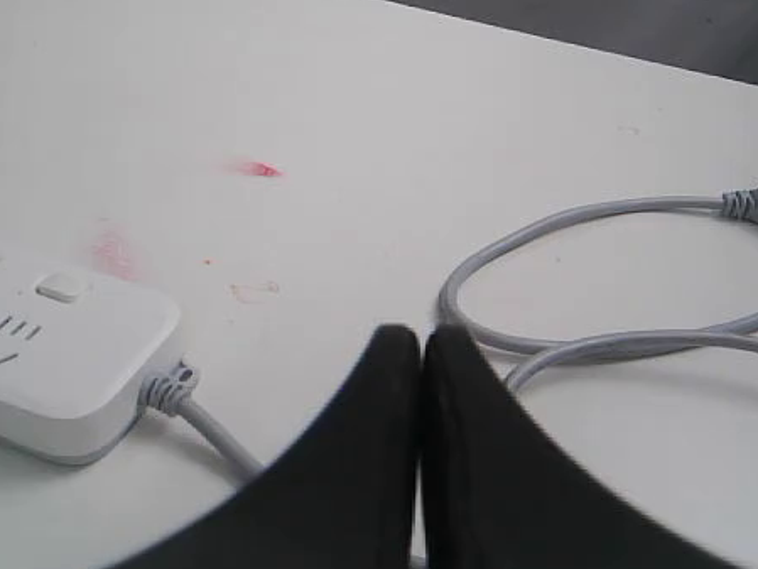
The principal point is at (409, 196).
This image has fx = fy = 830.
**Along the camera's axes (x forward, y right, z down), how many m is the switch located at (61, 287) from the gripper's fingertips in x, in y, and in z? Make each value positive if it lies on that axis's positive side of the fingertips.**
(0.210, -0.139, 0.004)

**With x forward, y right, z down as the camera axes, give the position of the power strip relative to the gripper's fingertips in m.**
(0.187, -0.140, 0.023)

